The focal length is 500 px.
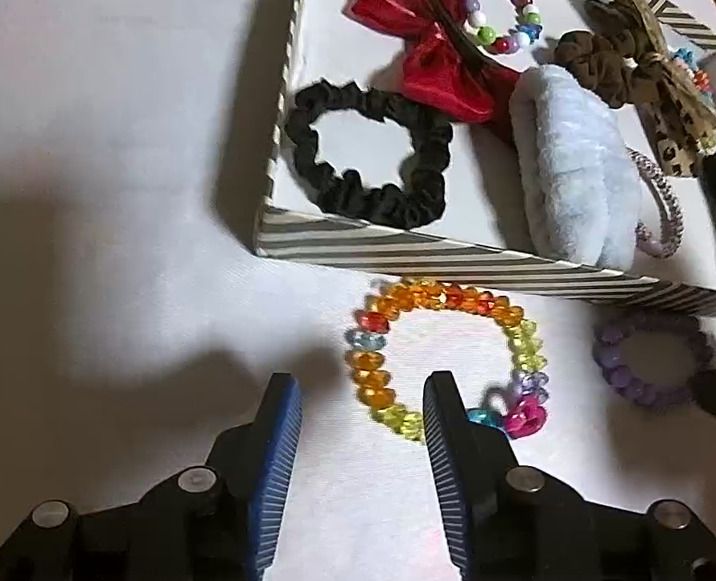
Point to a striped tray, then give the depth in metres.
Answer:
(491,263), 0.154 metres

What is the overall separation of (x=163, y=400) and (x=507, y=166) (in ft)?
0.54

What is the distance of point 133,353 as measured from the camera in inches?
5.61

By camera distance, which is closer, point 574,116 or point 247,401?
point 247,401

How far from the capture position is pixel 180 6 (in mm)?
186

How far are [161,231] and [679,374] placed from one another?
232 millimetres

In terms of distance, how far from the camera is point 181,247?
0.16 meters

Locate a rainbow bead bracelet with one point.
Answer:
[364,365]

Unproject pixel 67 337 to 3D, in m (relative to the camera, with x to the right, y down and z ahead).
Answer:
(-0.092, 0.016, 0.137)

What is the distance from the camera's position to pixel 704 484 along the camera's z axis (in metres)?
0.19

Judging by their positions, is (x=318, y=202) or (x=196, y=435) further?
(x=318, y=202)

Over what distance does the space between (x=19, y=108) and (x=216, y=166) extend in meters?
0.09

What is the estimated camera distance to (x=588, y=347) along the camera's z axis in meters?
0.19

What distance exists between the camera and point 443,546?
0.491 ft

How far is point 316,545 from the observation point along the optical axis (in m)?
0.14

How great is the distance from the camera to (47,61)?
16.2 centimetres

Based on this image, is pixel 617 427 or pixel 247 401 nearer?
pixel 247 401

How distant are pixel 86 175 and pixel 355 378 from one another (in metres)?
0.12

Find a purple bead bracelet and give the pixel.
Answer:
[652, 395]

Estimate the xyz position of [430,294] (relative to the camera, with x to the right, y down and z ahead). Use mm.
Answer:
(25, 1, 171)
